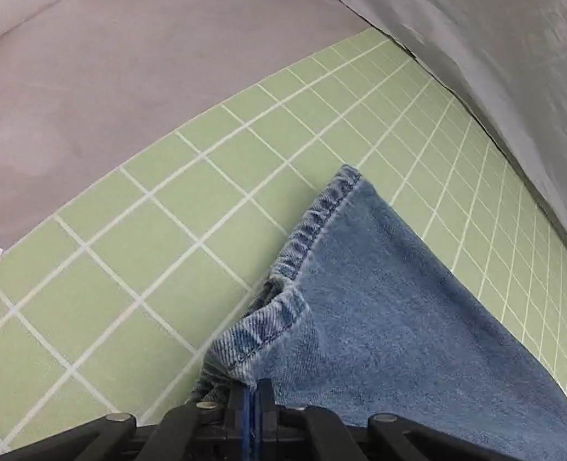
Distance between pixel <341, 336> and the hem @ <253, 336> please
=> 7.6 centimeters
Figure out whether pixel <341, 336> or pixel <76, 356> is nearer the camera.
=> pixel <76, 356>
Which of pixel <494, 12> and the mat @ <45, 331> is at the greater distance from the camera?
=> pixel <494, 12>
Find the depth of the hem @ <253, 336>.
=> 15.7 centimeters
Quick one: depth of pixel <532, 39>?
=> 42.0 centimeters
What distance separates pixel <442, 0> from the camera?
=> 46.3 centimeters
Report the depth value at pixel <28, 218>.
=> 17.6 centimeters
